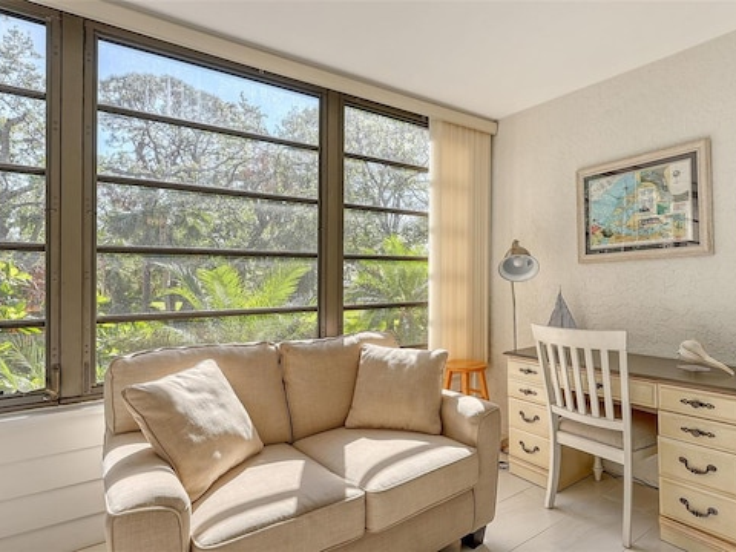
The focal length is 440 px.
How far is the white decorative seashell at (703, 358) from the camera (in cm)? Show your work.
Endpoints: (677, 350), (734, 371)
True size ≈ 29.6 cm
Apparent size = √((734 − 677)² + (371 − 350)²) = 61 px
Distance from the camera = focal length × true size / apparent size = 440 × 29.6 / 61 = 213.5 cm
